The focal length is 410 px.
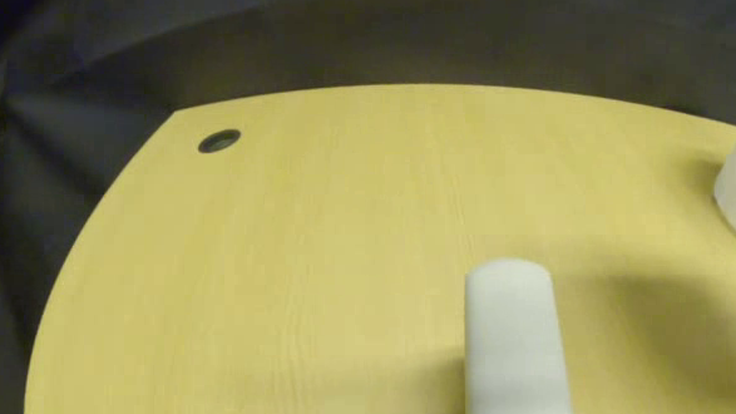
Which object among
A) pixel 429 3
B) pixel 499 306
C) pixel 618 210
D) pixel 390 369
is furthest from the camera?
pixel 429 3

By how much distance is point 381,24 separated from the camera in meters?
0.462

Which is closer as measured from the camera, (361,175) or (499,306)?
(499,306)

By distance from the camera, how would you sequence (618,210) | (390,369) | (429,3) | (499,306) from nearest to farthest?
(499,306)
(390,369)
(618,210)
(429,3)

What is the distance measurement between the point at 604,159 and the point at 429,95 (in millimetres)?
245

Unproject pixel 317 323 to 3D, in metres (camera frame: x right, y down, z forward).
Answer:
(-0.037, 0.085, 0.261)

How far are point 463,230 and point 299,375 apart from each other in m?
0.175

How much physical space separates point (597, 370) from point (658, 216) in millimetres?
201

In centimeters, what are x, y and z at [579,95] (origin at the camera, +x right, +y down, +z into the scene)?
(29.2, -20.3, 52.1)

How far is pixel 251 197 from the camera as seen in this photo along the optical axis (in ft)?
1.258

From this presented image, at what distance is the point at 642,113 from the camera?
1.589 feet

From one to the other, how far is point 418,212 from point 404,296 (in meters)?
0.094

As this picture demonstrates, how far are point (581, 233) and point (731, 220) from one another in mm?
178

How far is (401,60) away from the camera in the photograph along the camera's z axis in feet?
1.668

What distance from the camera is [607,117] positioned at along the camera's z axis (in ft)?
1.533

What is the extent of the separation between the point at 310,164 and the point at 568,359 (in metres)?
0.318

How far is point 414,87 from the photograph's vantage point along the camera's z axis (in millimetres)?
541

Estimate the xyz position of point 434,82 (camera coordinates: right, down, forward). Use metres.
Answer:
(0.078, -0.201, 0.542)

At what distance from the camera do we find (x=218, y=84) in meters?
0.534

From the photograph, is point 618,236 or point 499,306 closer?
point 499,306

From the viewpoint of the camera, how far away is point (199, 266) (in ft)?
1.055

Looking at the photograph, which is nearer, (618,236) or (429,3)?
(618,236)

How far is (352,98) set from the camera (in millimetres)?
525
